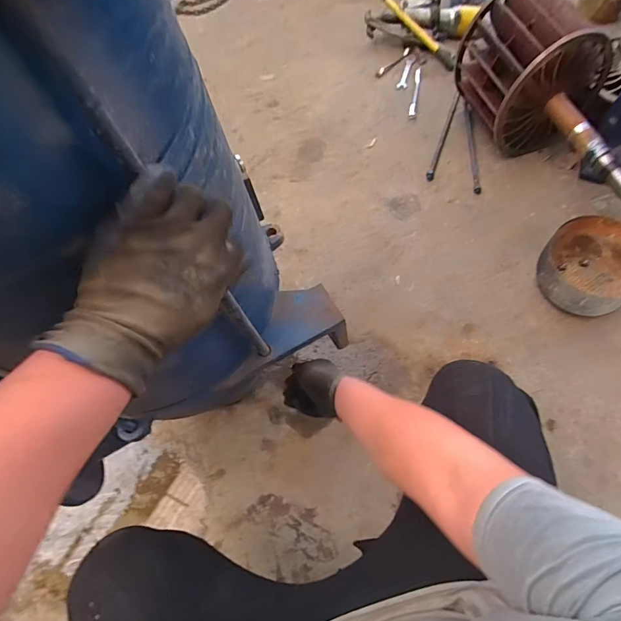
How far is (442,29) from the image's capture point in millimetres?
1477

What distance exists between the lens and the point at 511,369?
94.0 centimetres

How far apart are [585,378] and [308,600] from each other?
0.87 metres

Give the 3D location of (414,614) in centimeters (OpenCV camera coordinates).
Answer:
(12.3, 36.2, 40.7)

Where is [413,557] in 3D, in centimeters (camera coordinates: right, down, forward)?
(14.3, 34.5, 48.6)

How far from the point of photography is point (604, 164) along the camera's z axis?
0.96 metres

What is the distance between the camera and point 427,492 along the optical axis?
15.41 inches

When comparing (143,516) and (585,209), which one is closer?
(143,516)

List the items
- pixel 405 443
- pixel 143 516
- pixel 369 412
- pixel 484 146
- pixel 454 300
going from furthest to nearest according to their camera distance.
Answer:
1. pixel 484 146
2. pixel 454 300
3. pixel 143 516
4. pixel 369 412
5. pixel 405 443

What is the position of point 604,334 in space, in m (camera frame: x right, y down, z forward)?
(0.819, 0.069, 0.972)

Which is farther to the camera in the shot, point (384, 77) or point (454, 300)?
point (384, 77)

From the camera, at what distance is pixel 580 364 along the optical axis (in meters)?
0.93

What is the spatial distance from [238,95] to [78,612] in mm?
1540

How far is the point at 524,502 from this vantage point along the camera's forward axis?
29.1 cm

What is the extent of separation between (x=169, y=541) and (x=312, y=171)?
1.09 metres

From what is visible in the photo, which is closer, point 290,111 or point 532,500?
point 532,500

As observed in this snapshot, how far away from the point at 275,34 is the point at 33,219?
173.2cm

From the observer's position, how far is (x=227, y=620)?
442 mm

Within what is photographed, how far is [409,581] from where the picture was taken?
472 mm

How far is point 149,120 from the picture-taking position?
0.34 meters

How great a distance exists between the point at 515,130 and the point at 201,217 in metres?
1.16

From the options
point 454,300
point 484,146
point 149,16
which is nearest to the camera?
point 149,16

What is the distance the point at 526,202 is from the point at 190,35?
4.597 ft
